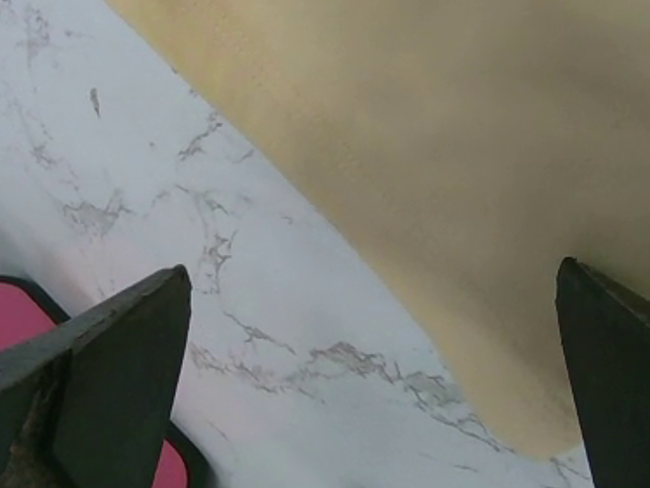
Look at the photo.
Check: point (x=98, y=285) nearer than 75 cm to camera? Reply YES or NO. YES
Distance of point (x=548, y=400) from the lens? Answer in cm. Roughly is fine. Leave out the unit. 17
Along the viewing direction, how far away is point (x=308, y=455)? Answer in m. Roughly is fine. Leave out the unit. 0.26
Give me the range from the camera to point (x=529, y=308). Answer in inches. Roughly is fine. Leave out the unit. 6
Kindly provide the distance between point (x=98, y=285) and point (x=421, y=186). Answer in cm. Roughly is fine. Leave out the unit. 22
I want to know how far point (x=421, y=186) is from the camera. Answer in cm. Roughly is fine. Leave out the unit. 17
